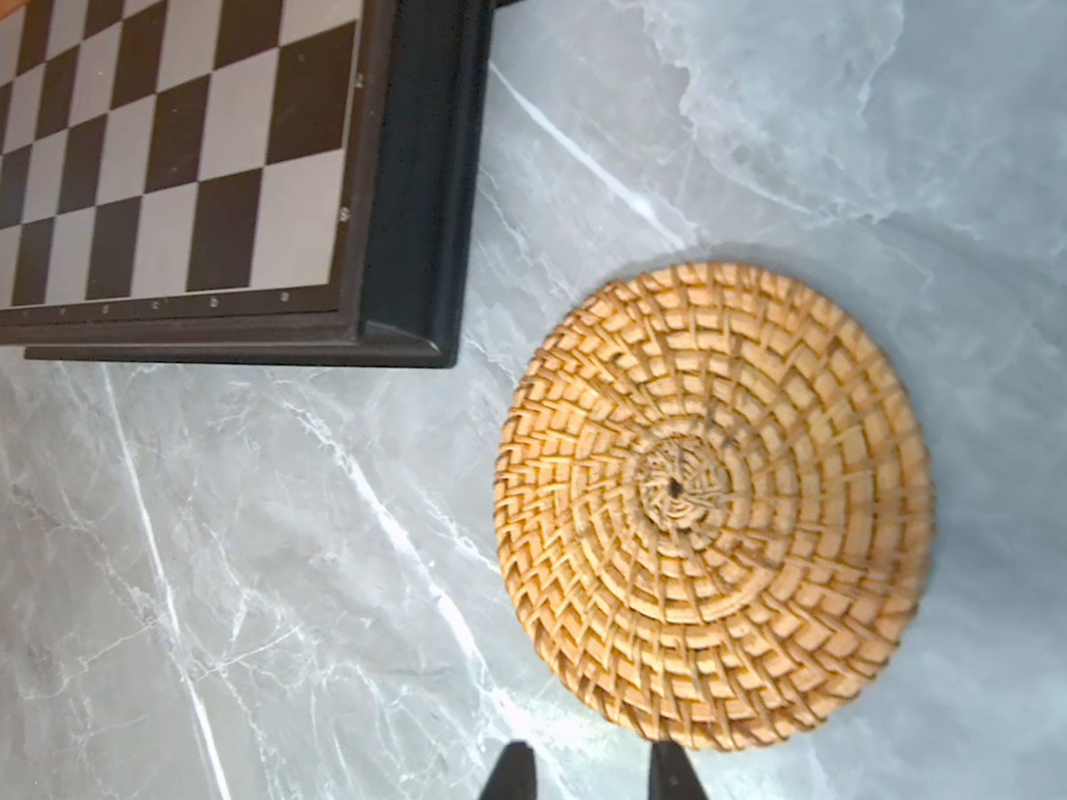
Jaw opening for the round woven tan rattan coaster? 104 mm
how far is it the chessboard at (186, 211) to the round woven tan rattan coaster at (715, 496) 196 mm
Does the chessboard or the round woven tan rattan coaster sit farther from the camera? the chessboard
